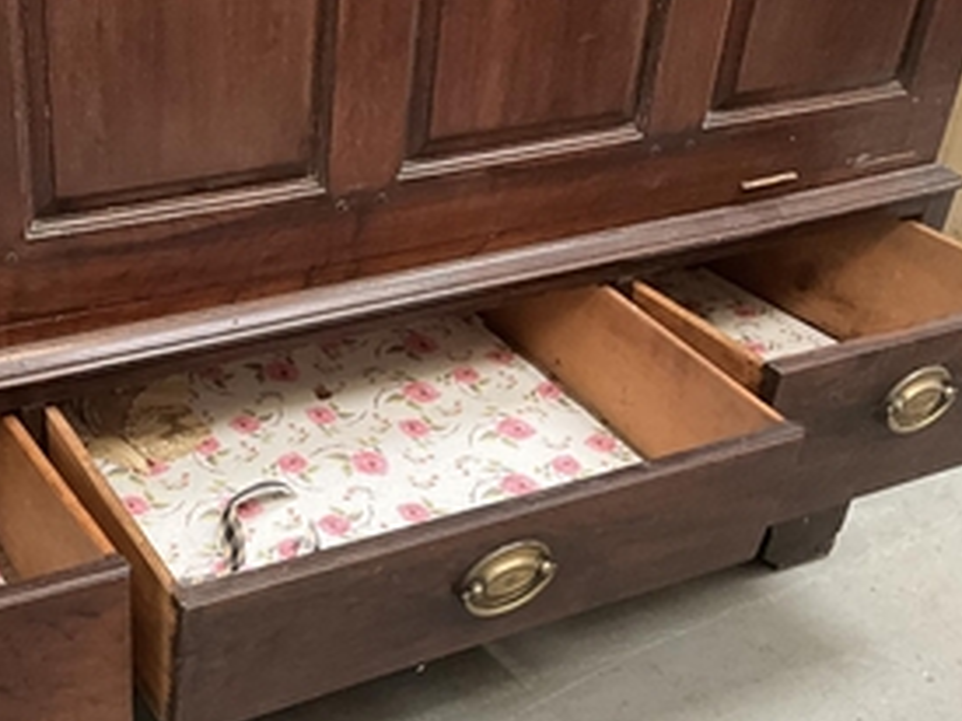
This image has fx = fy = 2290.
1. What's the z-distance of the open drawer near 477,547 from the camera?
1.57 metres
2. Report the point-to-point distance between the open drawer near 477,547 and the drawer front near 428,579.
0.04 metres
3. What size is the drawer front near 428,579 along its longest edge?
0.44 metres
